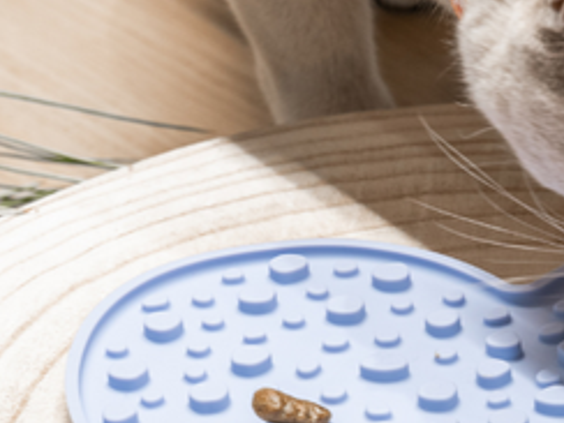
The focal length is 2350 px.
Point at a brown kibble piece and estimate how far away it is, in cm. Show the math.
Pixel: (290, 410)
Edges: (253, 401), (329, 419)
Apparent span = √((329 - 253)² + (419 - 401)²) = 78 px
Real span ≈ 1.7 cm
Depth = focal length × real span / apparent span = 2350 × 1.7 / 78 = 51.2 cm
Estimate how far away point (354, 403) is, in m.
0.527
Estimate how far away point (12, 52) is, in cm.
75.6
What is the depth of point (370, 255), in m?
0.570
